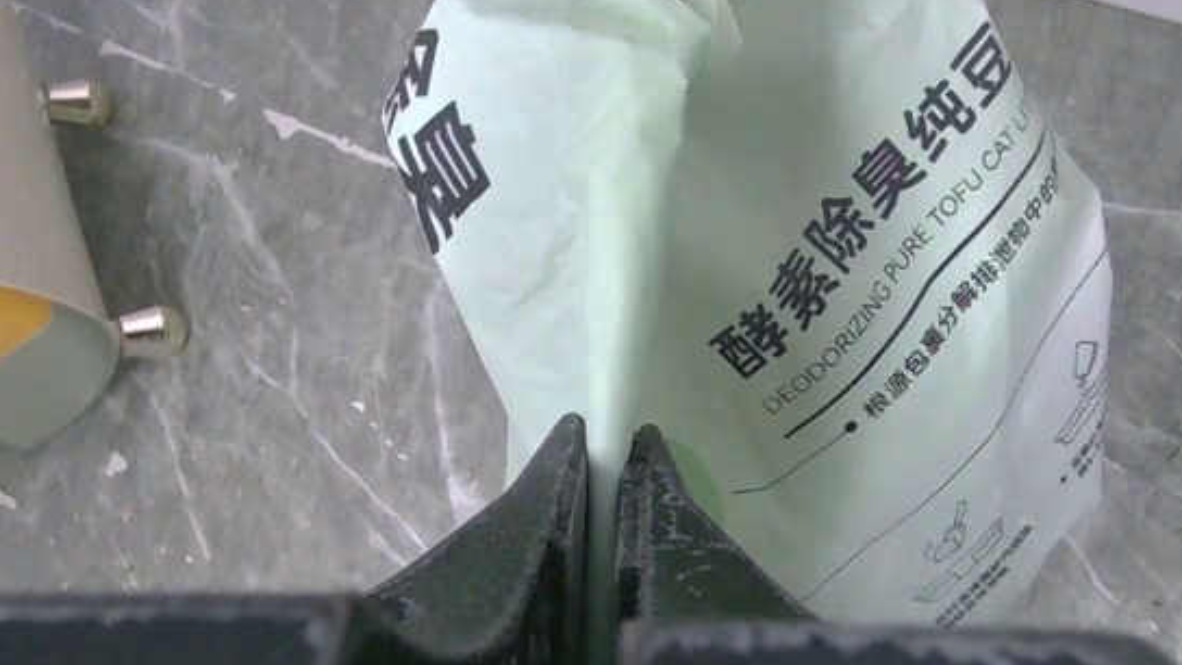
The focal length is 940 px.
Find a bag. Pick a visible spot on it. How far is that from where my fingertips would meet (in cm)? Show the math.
Where the fingertips would meet: at (617, 438), depth ≈ 14.9 cm
Bag: at (757, 203), depth ≈ 16.5 cm
Forward = object depth - fingertip depth = 16.5 - 14.9 = 1.6 cm
Right of the fingertips ≈ 2.4 cm
Down from the fingertips ≈ -3.9 cm
Distance = √(forward² + right² + down²) = √(1.6² + 2.4² + (-3.9)²) = 4.9 cm
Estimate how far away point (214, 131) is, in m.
0.44
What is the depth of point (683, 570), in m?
0.09
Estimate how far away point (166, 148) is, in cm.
44.7
